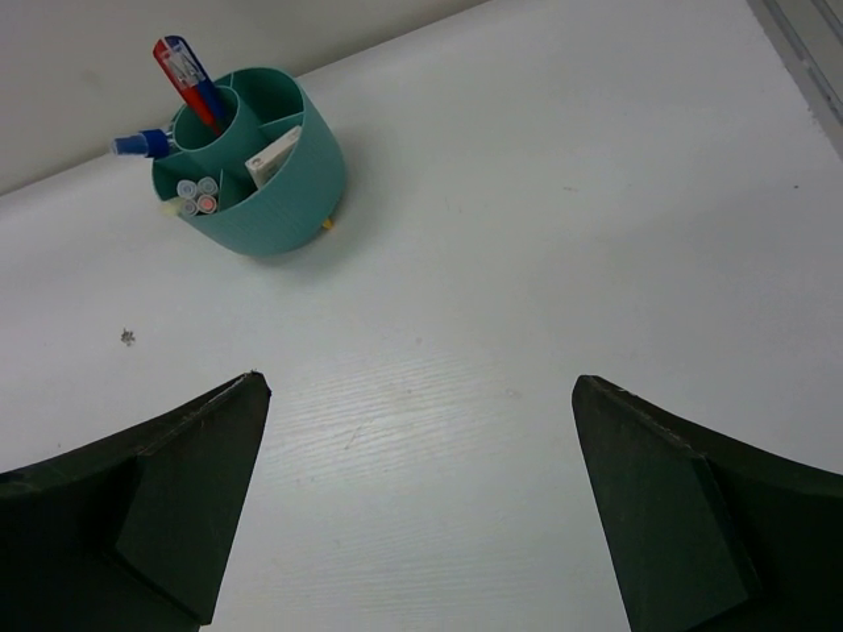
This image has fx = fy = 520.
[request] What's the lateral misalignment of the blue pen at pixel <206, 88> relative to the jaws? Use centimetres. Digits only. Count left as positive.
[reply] 16.7
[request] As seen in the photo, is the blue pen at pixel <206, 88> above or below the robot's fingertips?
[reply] above
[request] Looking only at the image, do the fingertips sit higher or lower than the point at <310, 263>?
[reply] lower
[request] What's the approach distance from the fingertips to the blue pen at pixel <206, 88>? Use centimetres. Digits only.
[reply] 31.4
